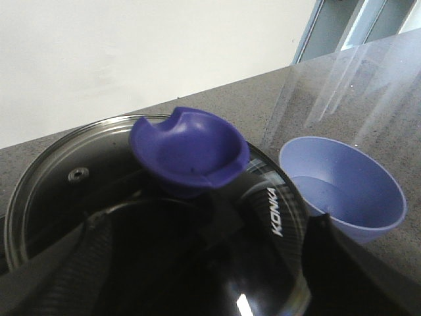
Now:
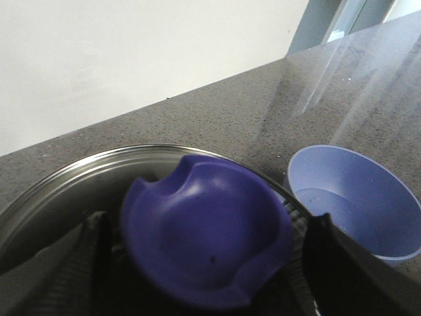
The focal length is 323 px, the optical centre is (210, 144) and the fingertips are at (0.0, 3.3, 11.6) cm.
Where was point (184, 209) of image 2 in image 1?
[174, 142]
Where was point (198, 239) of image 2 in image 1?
[182, 159]
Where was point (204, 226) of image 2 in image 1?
[187, 152]
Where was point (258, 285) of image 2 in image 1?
[220, 183]
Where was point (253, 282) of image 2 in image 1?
[217, 181]
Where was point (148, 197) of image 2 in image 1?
[149, 128]
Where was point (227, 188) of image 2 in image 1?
[207, 131]
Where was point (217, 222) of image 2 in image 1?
[197, 151]
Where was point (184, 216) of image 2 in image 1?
[174, 146]
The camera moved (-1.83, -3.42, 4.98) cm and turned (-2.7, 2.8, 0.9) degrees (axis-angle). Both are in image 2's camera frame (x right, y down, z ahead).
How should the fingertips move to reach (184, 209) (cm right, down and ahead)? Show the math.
In image 1: (174, 142)
Lens distortion: small
Corrected for the turn = (174, 142) rotated by (2.7, -2.8, -0.9) degrees = (158, 127)
Shift in y = 127 − 209 = -82 px
Pixels from centre = 127 − 144 = -17 px
Depth = (focal length × move down − pixels from centre × move ahead) / shift = (323 × (-3.42) − (-17) × 4.98) / (-82) = (-1104.66 − (-84.66)) / (-82) = -1020 / (-82) = 12.4 cm
Right of the camera = (x − centre x) × depth / focal length = (184 − 210) × 12.4 / 323 = -1.0 cm
Down from the camera = (y − centre y) × depth / focal length = (209 − 144) × 12.4 / 323 = 2.5 cm
From the fingertips = (right, down, depth) − fingertips = (-1.0, 2.5, 12.4) − (0.0, 3.3, 11.6) = (-1.0, -0.8, 0.8) cm
Is that point where the fingertips would close? maybe
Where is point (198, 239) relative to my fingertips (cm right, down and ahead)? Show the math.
In image 1: (182, 159)
Lens distortion: small
Corrected for the turn = (182, 159) rotated by (2.7, -2.8, -0.9) degrees = (166, 144)
Shift in y = 144 − 239 = -95 px
Pixels from centre = 144 − 144 = 0 px
Depth = (focal length × move down − pixels from centre × move ahead) / shift = (323 × (-3.42) − 0 × 4.98) / (-95) = (-1104.66 − 0) / (-95) = -1104.66 / (-95) = 11.6 cm
Right of the camera = (x − centre x) × depth / focal length = (198 − 210) × 11.6 / 323 = -0.4 cm
Down from the camera = (y − centre y) × depth / focal length = (239 − 144) × 11.6 / 323 = 3.4 cm
From the fingertips = (right, down, depth) − fingertips = (-0.4, 3.4, 11.6) − (0.0, 3.3, 11.6) = (-0.4, 0.1, 0.0) cm
Is that point where the fingertips would close? yes
